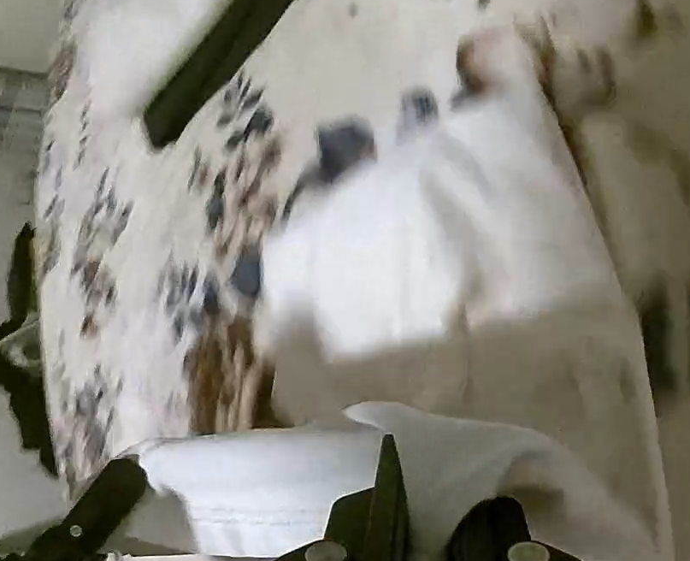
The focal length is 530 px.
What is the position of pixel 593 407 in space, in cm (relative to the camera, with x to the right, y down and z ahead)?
(11.0, 5.6, 21.1)

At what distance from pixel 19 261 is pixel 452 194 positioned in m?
1.915

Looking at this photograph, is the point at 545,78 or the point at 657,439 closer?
the point at 657,439

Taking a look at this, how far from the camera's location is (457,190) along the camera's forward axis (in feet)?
0.889

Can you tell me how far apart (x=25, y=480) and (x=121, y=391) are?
1642mm

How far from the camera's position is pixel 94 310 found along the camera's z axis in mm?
681

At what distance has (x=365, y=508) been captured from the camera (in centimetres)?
9.1

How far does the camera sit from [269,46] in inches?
17.03

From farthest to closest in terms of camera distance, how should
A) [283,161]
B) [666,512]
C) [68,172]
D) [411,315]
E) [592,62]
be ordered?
[68,172] > [283,161] > [411,315] > [592,62] > [666,512]

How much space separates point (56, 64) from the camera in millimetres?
1142

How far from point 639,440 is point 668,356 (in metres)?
0.040

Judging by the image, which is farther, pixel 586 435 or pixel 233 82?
pixel 233 82

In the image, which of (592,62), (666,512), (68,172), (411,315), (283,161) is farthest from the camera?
(68,172)

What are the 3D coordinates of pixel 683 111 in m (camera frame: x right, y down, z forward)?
(0.151, -0.081, 0.196)

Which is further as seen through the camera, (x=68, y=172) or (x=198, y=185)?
(x=68, y=172)

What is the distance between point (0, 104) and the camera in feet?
5.777

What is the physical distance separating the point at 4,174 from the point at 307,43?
217.6 cm

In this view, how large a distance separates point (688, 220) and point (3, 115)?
2390mm

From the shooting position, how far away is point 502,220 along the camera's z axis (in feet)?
0.824

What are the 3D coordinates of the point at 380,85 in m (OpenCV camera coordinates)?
(0.021, -0.131, 0.337)

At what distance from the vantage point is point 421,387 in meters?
0.276

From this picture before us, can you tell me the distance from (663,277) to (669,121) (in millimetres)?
74

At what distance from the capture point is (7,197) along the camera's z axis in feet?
6.382
